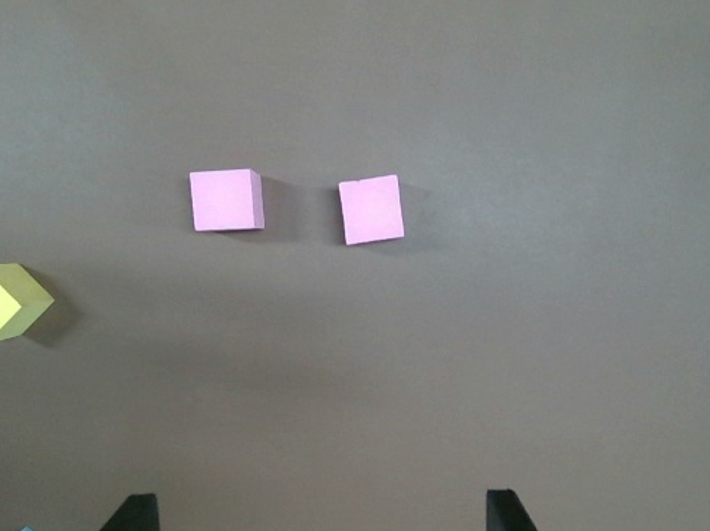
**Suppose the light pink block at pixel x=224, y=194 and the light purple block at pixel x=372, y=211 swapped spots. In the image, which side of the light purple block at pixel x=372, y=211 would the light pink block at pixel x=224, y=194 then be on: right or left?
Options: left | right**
right

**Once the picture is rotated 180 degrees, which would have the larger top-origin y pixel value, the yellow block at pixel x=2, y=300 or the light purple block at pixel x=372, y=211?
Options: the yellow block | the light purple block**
the light purple block

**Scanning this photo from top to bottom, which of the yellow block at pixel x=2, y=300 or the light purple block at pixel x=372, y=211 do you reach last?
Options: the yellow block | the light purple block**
the yellow block

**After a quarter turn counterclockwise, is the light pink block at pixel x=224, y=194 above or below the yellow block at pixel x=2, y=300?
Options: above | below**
above

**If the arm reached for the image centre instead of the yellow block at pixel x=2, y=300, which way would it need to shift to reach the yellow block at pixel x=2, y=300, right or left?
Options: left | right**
left

